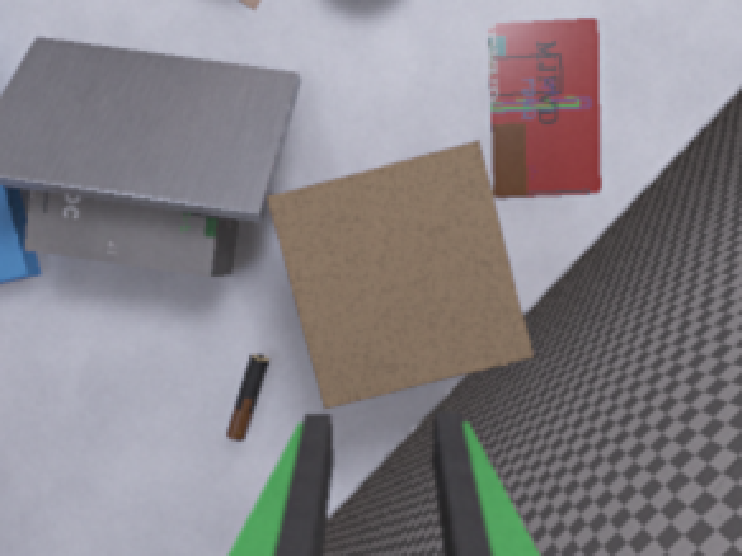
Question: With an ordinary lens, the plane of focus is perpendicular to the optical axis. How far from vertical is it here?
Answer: Around 86°

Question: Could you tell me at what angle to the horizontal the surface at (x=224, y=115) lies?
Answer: Around 29°

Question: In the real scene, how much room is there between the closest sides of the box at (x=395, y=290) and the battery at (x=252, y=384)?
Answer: Around 0.032 meters

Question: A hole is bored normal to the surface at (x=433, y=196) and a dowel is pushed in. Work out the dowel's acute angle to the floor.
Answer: Around 90°

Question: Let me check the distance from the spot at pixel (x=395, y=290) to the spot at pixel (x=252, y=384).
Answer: Around 0.102 meters

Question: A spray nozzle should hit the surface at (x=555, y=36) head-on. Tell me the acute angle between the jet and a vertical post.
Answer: Around 0°

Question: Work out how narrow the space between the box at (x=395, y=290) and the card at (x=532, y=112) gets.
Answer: Around 0.013 meters

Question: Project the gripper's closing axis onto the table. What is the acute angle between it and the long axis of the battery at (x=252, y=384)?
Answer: Around 72°

